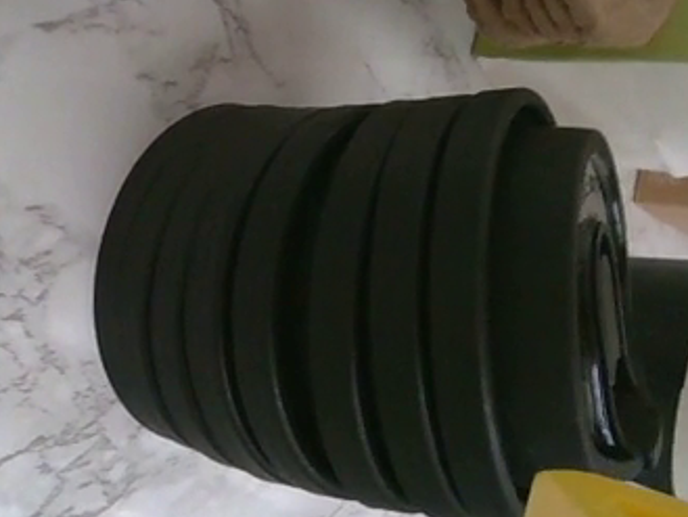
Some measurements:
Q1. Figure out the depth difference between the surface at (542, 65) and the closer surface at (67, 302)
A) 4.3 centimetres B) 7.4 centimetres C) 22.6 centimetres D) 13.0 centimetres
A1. D

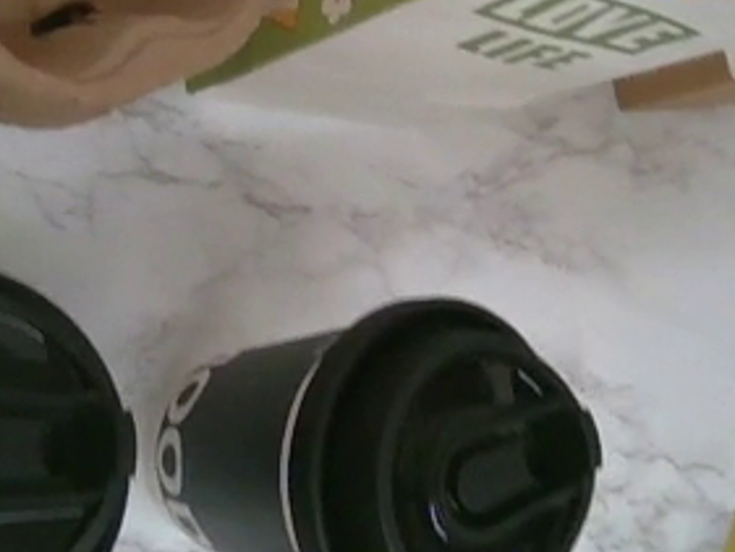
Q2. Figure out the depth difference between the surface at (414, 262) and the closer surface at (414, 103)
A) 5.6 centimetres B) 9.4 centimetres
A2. A

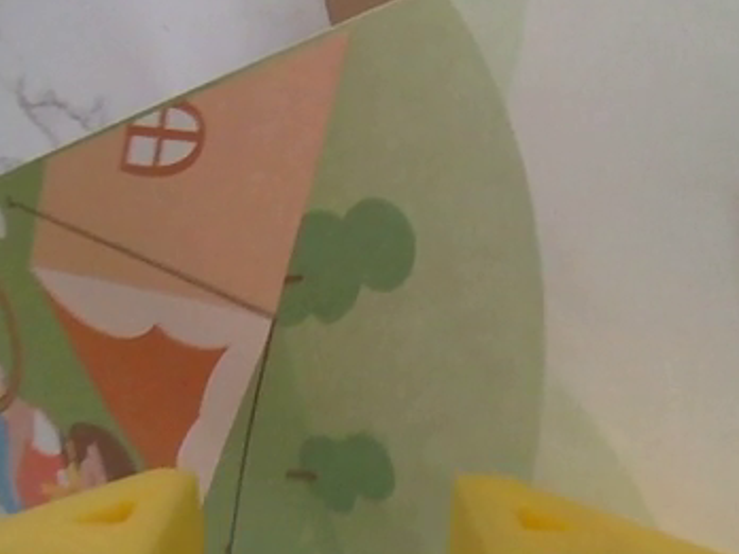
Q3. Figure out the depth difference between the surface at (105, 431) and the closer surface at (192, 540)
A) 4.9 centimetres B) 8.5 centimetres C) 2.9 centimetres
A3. B

